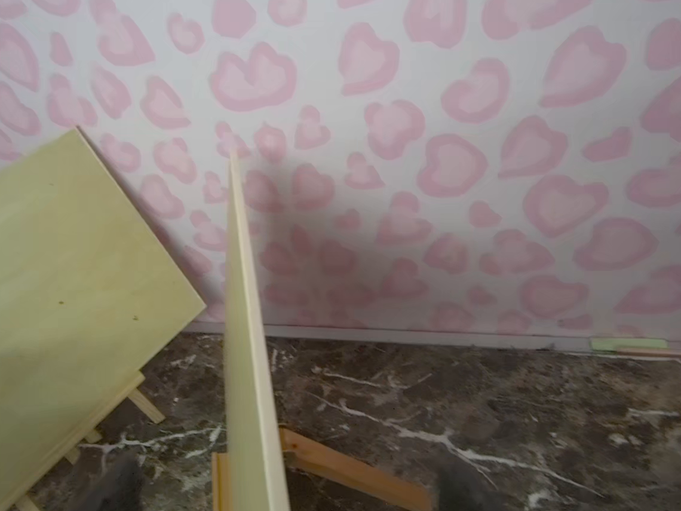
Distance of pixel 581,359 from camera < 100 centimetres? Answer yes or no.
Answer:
Yes
